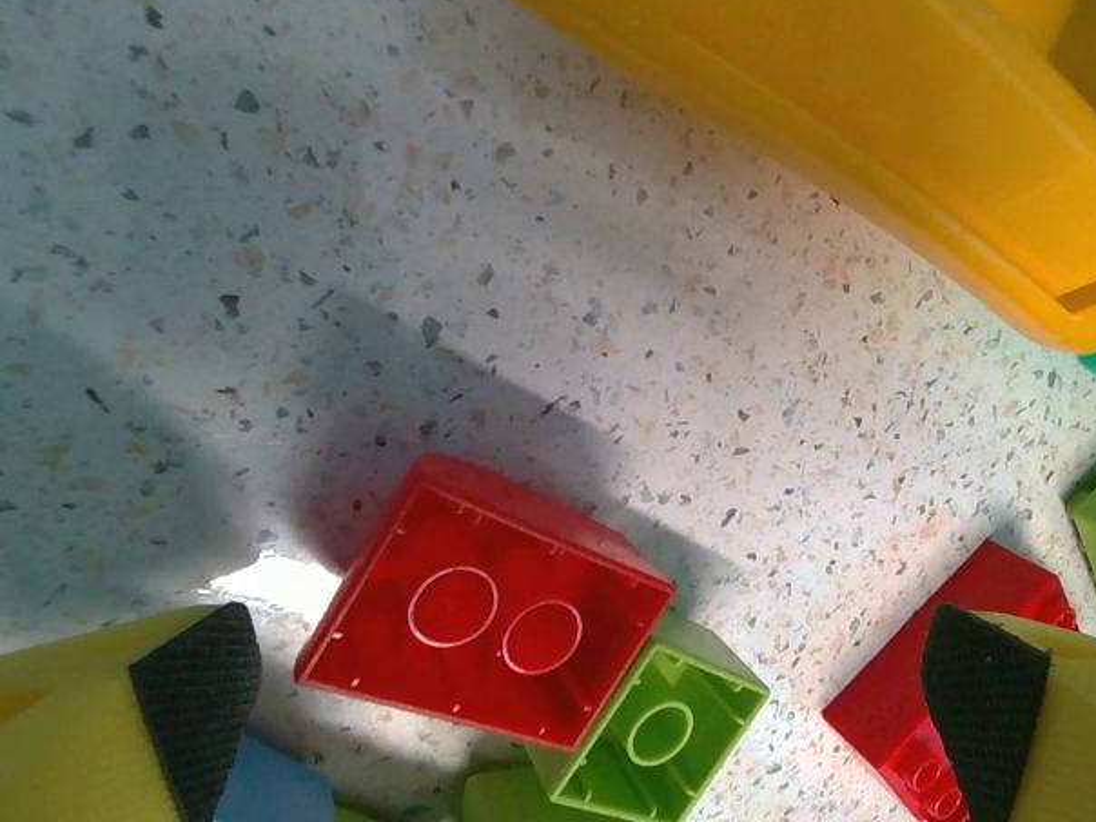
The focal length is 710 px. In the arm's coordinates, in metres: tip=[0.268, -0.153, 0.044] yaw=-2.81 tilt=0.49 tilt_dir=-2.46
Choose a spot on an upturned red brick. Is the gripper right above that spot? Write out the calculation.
Upturned red brick: at (483, 605)
Spot straight below the gripper: (545, 585)
Gap right in the image ≈ -0.010 m
Gap up in the image ≈ -0.001 m
Image right, in the arm's axes = (cos(yaw), sin(yaw)) = (cos(-2.81), sin(-2.81)) = (-0.946, -0.326)
Image up, in the arm's axes = (-sin(yaw), cos(yaw)) = (0.326, -0.946)
Move = gap right · image right + gap up · image up = -0.010 · (-0.946, -0.326) + (-0.001) · (0.326, -0.946) = (0.009, 0.004) m
New position = tip + move = (0.268, -0.153) + (0.009, 0.004) = (0.277, -0.149) m
Distance to move = √(0.009² + 0.004²) = 0.010 m
Lined up (within 0.02 m)? 0.010 < 0.02, so yes
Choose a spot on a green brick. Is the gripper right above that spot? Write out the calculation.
Green brick: at (657, 723)
Spot straight below the gripper: (545, 585)
Gap right in the image ≈ 0.022 m
Gap up in the image ≈ -0.036 m
Image right, in the arm's axes = (cos(yaw), sin(yaw)) = (cos(-2.81), sin(-2.81)) = (-0.946, -0.326)
Image up, in the arm's axes = (-sin(yaw), cos(yaw)) = (0.326, -0.946)
Move = gap right · image right + gap up · image up = 0.022 · (-0.946, -0.326) + (-0.036) · (0.326, -0.946) = (-0.033, 0.027) m
New position = tip + move = (0.268, -0.153) + (-0.033, 0.027) = (0.235, -0.126) m
Distance to move = √((-0.033)² + 0.027²) = 0.043 m
Lined up (within 0.02 m)? 0.043 ≥ 0.02, so no
